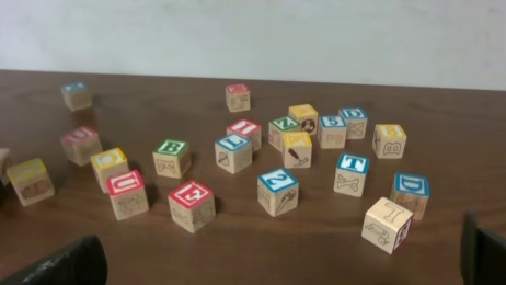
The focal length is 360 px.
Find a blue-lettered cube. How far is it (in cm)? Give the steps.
Pixel: (278, 185)
Edge pixels: (270, 172), (286, 211)
Size in pixels = √((286 − 270)² + (211 − 172)²) = 42 px
True size ≈ 4.0 cm
Depth = focal length × true size ÷ size in pixels = 360 × 4.0 ÷ 42 = 34.3 cm
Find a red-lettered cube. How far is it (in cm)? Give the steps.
Pixel: (191, 198)
Edge pixels: (173, 218), (212, 192)
Size in pixels = √((212 − 173)² + (218 − 192)²) = 47 px
True size ≈ 4.3 cm
Depth = focal length × true size ÷ size in pixels = 360 × 4.3 ÷ 47 = 32.9 cm
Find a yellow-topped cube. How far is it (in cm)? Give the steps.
Pixel: (296, 139)
Edge pixels: (297, 132), (297, 167)
Size in pixels = 167 − 132 = 35 px
True size ≈ 4.0 cm
Depth = focal length × true size ÷ size in pixels = 360 × 4.0 ÷ 35 = 41.1 cm
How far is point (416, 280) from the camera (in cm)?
28.3
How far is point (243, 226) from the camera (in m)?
0.329
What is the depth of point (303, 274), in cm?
28.6
